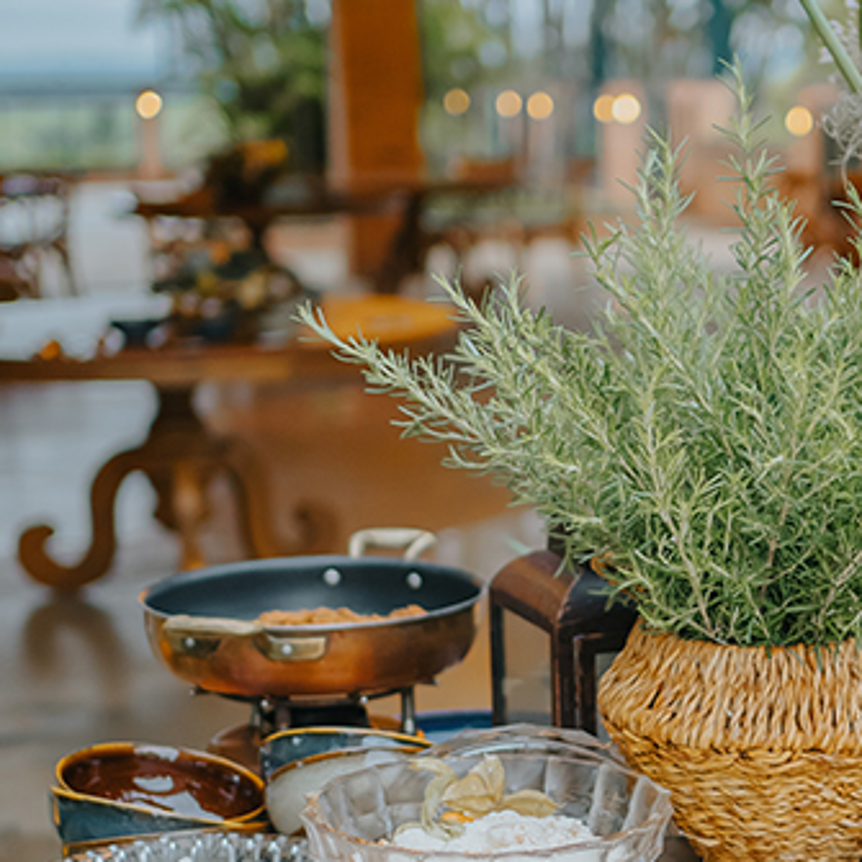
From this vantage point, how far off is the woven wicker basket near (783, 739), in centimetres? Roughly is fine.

The depth is 161 centimetres.

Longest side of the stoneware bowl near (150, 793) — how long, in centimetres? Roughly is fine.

I make the stoneware bowl near (150, 793) about 13 centimetres.

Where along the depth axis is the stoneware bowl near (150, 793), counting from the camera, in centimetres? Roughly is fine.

I'd say 191 centimetres.

